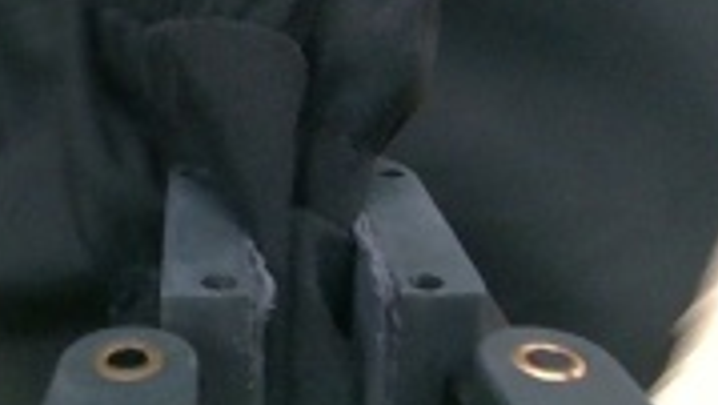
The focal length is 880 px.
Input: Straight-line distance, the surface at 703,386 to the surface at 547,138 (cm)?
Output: Approx. 7 cm
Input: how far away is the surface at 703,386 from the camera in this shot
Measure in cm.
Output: Approx. 22 cm
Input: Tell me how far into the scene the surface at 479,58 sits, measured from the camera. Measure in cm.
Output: Approx. 25 cm
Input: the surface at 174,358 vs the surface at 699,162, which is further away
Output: The surface at 699,162
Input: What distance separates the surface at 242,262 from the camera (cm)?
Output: Approx. 8 cm
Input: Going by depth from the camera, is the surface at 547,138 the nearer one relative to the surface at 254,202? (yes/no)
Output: No
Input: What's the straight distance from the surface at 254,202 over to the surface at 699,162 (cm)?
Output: Approx. 18 cm
